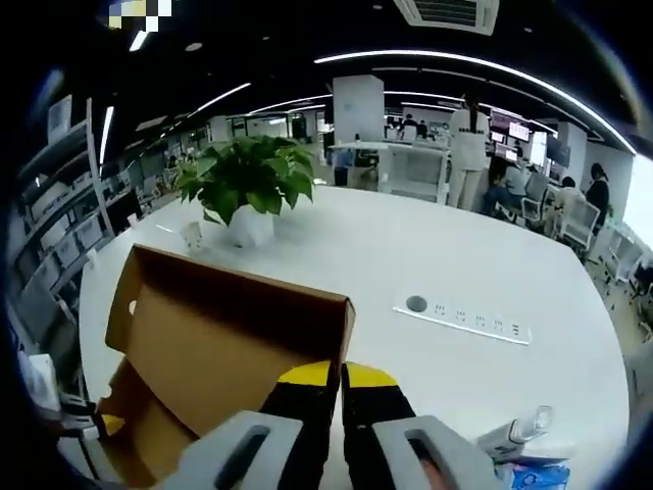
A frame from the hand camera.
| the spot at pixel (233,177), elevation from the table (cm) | 21 |
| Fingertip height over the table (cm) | 17 |
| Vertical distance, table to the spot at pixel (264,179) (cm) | 18 |
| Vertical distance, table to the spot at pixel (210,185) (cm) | 20 |
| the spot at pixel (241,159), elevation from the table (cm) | 24 |
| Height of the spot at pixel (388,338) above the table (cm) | 0 |
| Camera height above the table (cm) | 29 |
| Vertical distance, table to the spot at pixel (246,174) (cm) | 20 |
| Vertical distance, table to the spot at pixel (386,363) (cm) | 0 |
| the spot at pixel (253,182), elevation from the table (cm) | 18 |
